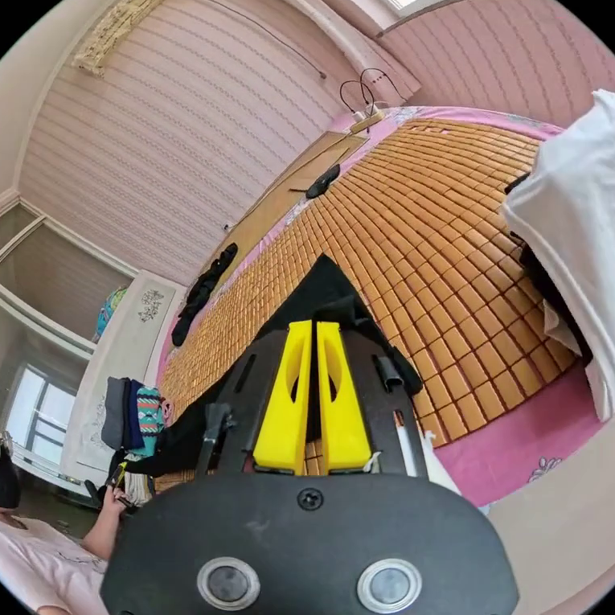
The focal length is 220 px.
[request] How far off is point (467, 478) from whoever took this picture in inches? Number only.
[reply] 5.5
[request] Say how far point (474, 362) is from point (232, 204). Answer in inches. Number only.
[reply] 67.9
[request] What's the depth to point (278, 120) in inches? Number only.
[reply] 47.1
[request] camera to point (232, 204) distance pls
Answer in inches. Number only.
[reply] 60.1
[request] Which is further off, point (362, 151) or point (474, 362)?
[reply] point (362, 151)
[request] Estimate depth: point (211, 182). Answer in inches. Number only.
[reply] 54.6
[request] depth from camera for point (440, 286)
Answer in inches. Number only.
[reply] 10.0
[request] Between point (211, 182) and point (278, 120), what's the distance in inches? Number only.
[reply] 24.4
